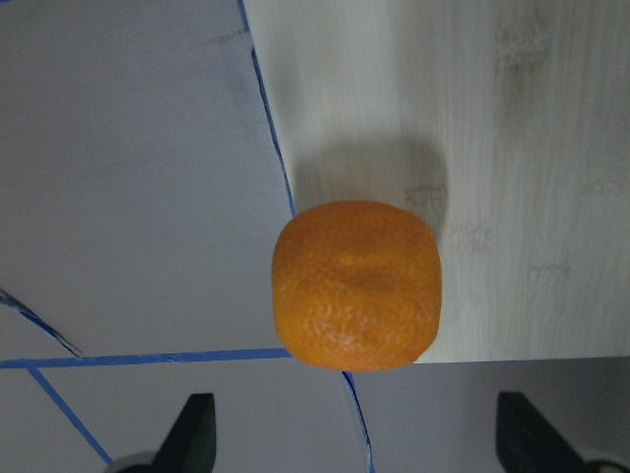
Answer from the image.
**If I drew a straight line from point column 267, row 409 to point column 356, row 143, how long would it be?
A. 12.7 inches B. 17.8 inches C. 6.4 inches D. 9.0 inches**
D

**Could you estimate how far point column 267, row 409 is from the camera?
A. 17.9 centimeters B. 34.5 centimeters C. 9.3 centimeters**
B

